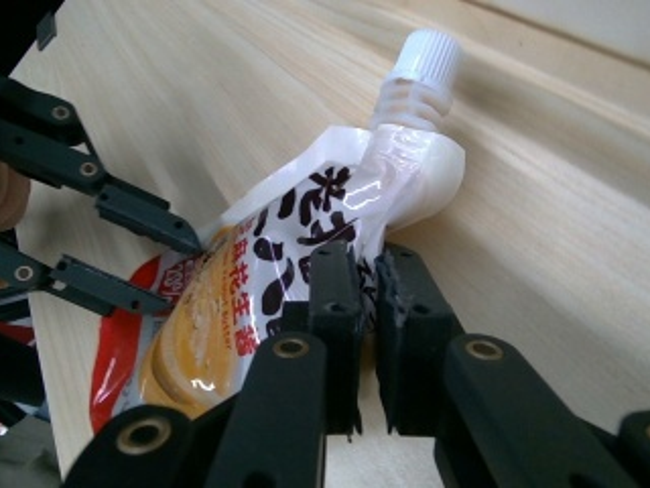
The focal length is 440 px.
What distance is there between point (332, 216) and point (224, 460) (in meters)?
0.071

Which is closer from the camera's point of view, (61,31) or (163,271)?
(163,271)

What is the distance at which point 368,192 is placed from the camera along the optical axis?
0.110m

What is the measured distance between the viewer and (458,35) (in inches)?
6.02

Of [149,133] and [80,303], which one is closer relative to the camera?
[80,303]

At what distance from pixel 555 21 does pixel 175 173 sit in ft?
0.549

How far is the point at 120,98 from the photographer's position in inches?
10.71

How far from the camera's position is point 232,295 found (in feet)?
0.366

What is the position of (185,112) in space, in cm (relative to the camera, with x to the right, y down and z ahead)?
(-7.2, -6.8, 22.8)

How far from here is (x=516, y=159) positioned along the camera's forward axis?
0.420 ft

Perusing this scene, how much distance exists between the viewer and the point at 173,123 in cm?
23.1

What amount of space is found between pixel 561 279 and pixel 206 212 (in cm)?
14.0

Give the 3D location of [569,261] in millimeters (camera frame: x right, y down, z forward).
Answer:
(62, 4, 112)

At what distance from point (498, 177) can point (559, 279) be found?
34mm

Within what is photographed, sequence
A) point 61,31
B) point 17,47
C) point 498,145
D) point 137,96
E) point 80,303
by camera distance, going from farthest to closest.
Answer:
point 17,47
point 61,31
point 137,96
point 80,303
point 498,145

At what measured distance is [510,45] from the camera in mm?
141

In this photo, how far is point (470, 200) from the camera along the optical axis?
0.131m
